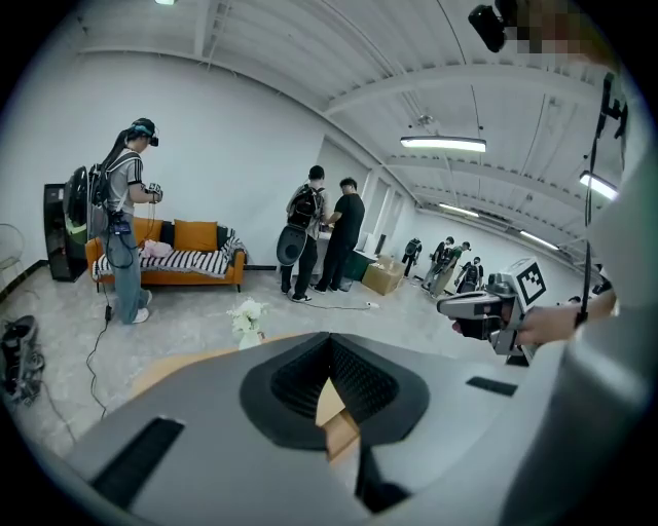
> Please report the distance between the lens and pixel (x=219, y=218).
171 centimeters
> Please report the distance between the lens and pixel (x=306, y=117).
186 centimeters
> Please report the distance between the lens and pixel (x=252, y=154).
166 centimeters
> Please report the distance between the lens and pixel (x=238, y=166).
162 centimeters
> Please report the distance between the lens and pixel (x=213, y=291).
151 centimeters
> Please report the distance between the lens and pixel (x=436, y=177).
305 centimeters
